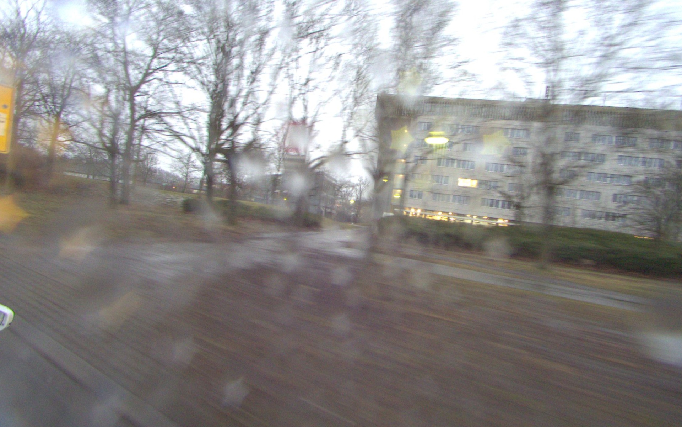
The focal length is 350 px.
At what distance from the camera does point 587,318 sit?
20.8ft

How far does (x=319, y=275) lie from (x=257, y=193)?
1997mm

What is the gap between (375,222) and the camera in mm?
6103

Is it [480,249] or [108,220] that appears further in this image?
[480,249]

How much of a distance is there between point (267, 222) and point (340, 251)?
630cm

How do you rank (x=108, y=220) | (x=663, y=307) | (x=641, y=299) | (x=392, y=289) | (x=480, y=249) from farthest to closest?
1. (x=480, y=249)
2. (x=108, y=220)
3. (x=641, y=299)
4. (x=663, y=307)
5. (x=392, y=289)

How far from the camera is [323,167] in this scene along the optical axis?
637cm

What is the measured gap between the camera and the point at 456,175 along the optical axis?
75.4m

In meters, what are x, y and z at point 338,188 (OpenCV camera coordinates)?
(-0.07, -0.59, 6.32)

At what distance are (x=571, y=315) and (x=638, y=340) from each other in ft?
3.66

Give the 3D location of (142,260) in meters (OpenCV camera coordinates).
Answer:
(-4.19, 0.76, 7.36)

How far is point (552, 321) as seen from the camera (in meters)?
5.96

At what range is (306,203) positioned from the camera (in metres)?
6.33

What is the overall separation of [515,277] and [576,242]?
12518mm

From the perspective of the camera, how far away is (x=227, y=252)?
9734 millimetres

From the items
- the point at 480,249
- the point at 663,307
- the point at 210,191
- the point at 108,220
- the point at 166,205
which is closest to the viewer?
the point at 663,307

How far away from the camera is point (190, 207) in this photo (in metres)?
24.6

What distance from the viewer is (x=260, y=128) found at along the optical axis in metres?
6.14

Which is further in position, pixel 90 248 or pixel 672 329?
pixel 90 248

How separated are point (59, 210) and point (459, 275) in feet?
54.4

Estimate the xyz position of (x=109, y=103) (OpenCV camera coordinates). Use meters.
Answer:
(-10.77, -5.31, 16.22)

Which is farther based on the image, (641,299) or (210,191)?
(210,191)

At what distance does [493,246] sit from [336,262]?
14.5 metres
